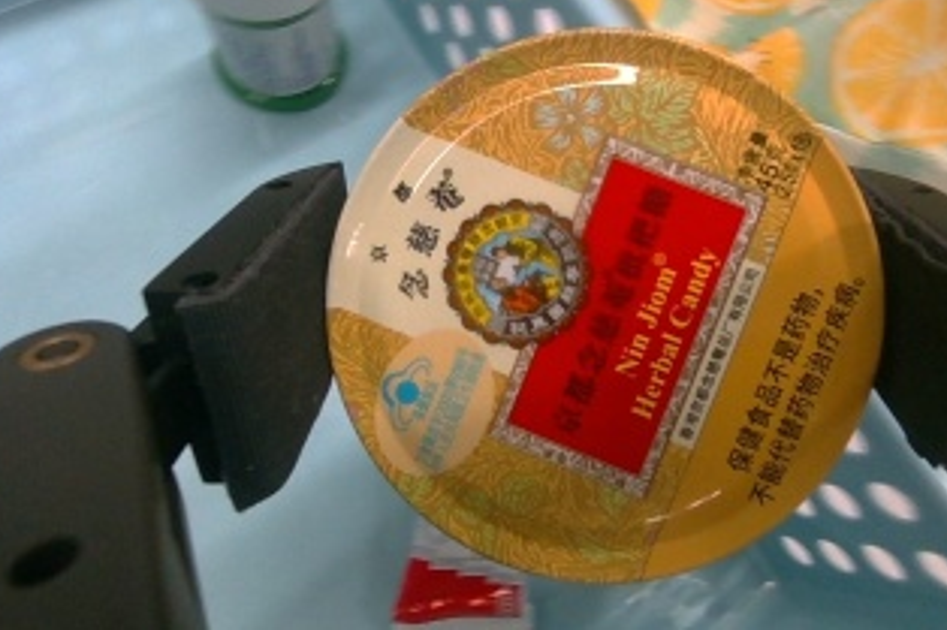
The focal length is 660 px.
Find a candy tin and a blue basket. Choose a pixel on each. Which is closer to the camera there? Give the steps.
Candy tin: at (604, 284), depth ≈ 7.6 cm
Blue basket: at (76, 125), depth ≈ 18.7 cm
Depths: 7.6 < 18.7
Answer: candy tin
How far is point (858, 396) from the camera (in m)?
0.078
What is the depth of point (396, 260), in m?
0.076
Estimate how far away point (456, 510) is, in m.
0.076
